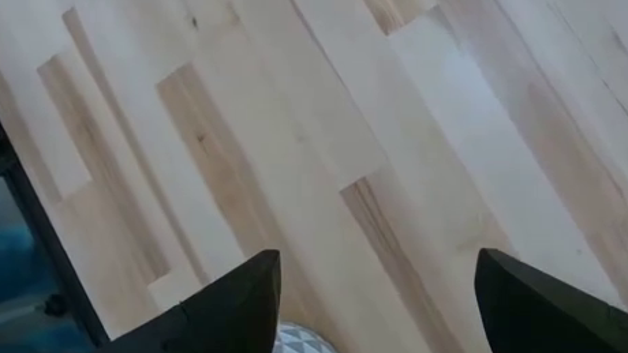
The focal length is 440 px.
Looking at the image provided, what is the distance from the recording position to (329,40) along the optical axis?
0.337 meters

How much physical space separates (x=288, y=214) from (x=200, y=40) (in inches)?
6.21

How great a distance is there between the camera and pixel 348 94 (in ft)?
1.091

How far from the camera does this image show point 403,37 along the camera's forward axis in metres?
0.324

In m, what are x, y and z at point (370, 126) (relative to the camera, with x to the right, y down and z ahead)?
(0.042, -0.037, 0.327)

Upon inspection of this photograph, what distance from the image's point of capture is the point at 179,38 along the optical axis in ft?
1.207

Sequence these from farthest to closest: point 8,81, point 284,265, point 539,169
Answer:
point 8,81
point 284,265
point 539,169

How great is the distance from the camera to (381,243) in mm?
322

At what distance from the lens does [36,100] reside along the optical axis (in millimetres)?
399

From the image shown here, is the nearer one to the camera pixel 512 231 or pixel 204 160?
pixel 512 231

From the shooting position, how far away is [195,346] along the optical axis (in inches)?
2.42

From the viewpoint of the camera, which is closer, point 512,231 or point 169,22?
point 512,231

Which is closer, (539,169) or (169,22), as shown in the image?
(539,169)

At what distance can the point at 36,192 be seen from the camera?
39.7 centimetres

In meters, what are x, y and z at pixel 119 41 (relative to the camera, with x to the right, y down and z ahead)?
(-0.161, -0.112, 0.381)

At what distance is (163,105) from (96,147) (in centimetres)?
7.1

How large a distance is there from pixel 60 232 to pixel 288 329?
222 millimetres

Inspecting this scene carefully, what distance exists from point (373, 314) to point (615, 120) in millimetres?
215

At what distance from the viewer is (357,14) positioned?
1.093 ft

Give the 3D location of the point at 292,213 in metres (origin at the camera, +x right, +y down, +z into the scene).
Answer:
(-0.016, 0.028, 0.339)

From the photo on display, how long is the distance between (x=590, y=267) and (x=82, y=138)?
0.408 m

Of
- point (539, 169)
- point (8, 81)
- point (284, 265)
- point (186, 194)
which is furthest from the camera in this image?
point (8, 81)

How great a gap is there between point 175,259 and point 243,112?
13.1 centimetres
